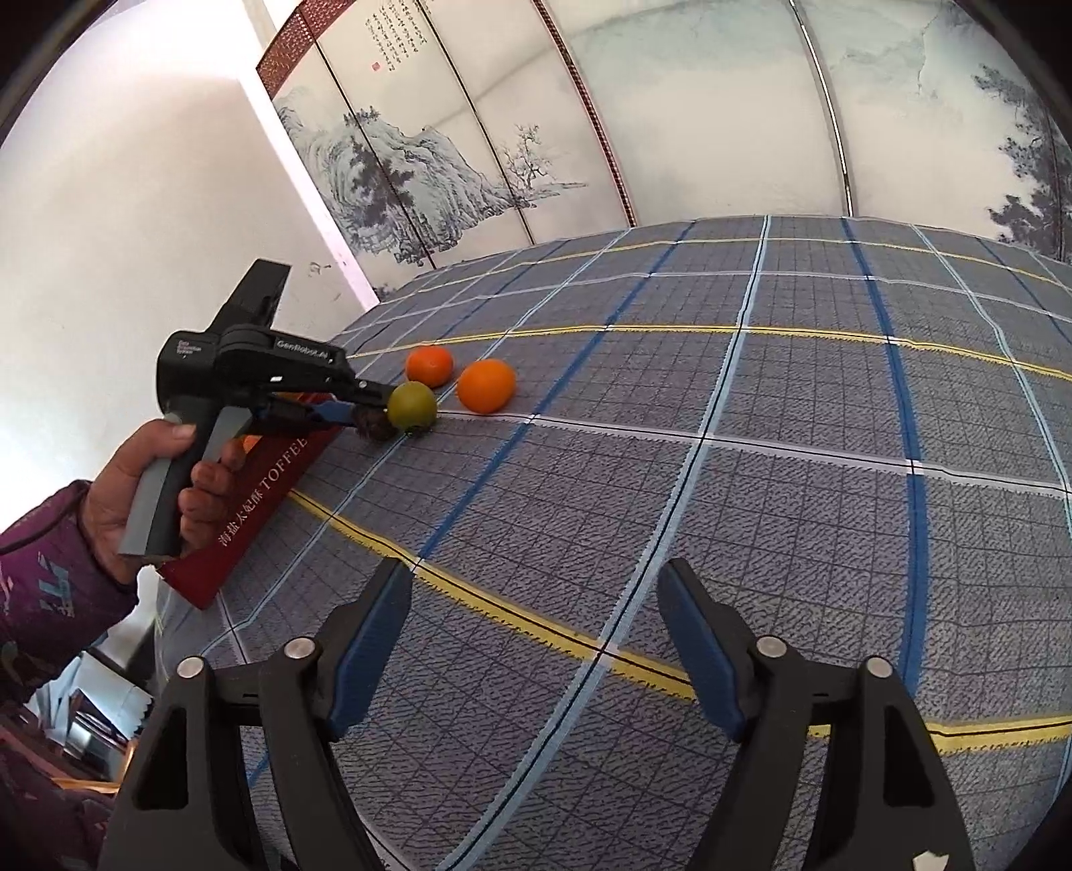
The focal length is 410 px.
Does the fruit have a width below 7.1 centimeters?
A. Yes B. No
-> A. Yes
With the gripper camera fixed, should the tin @ [269, 486] be shifted right or left to centre it horizontally?
A. right B. left
-> A. right
What 3D move in camera directions (left/right, up/down, forward/back) takes the tin @ [269, 486] to the position of the fruit @ [413, 406]?
A. right 14.1 centimeters, up 6.0 centimeters, back 2.6 centimeters B. right 14.1 centimeters, down 6.0 centimeters, back 2.6 centimeters C. left 14.1 centimeters, up 6.0 centimeters, back 2.6 centimeters D. left 14.1 centimeters, down 6.0 centimeters, back 2.6 centimeters
-> A. right 14.1 centimeters, up 6.0 centimeters, back 2.6 centimeters
